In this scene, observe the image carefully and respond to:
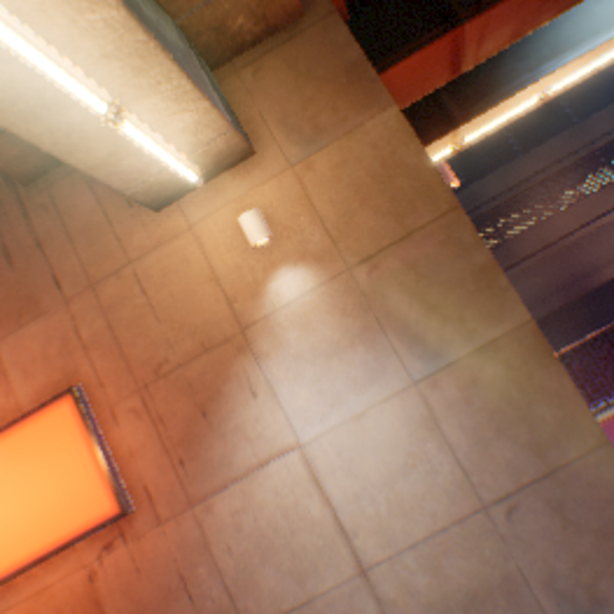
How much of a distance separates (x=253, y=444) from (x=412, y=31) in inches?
307

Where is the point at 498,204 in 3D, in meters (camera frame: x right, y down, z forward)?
(8.52, -4.75, 33.35)

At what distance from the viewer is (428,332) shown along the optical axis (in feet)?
28.7

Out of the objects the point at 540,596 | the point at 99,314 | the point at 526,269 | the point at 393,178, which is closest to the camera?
the point at 540,596

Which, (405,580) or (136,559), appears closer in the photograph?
(405,580)

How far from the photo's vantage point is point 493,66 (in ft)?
58.4

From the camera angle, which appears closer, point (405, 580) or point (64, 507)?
point (405, 580)

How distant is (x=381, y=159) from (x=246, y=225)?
184 centimetres

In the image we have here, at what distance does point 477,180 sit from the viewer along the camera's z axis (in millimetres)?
33694

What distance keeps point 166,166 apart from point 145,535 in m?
4.36

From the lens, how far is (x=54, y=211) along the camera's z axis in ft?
32.1

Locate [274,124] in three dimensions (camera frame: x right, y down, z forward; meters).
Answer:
(-0.42, -2.36, 9.30)

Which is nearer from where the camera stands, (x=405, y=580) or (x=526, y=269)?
(x=405, y=580)

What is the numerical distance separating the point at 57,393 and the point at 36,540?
1.72 meters

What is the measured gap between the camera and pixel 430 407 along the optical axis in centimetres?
867

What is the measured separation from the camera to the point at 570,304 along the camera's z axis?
34.3 meters

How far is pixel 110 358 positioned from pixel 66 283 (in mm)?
1170

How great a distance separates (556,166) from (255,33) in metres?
26.6

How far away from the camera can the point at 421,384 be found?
8707 millimetres

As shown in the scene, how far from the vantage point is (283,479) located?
29.2 ft

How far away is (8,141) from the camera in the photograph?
9061mm

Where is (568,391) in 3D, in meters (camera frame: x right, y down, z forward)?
(2.84, 0.86, 8.41)

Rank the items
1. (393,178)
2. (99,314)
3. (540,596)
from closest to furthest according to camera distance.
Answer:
(540,596) → (393,178) → (99,314)
